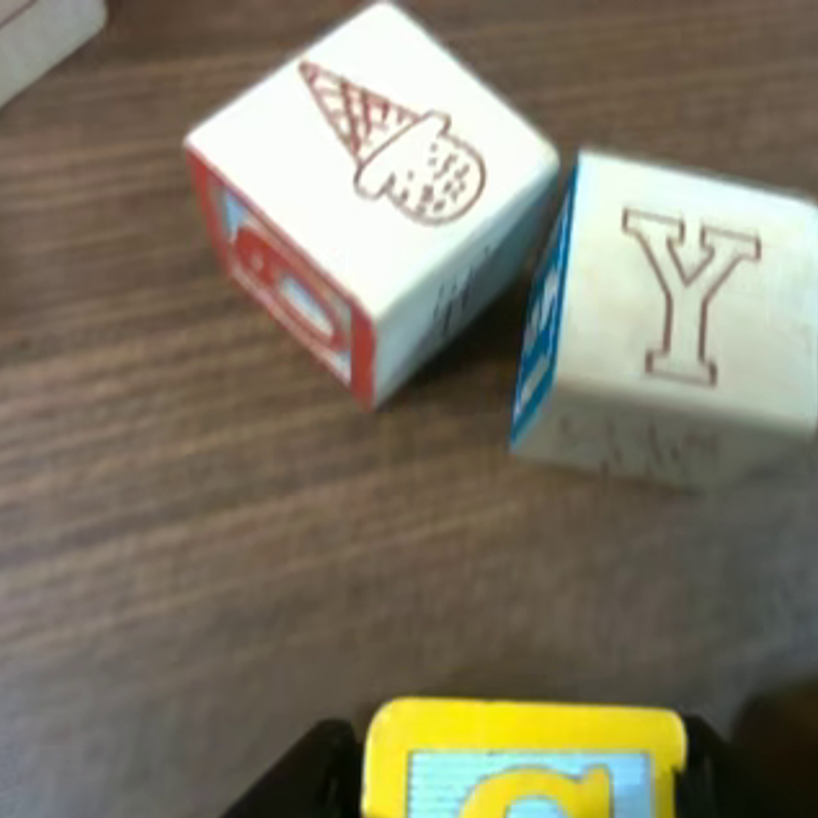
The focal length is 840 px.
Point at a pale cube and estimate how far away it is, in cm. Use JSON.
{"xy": [375, 171], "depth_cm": 9.5}
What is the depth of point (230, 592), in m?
0.110
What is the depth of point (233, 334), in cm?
12.0
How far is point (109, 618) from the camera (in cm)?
10.7
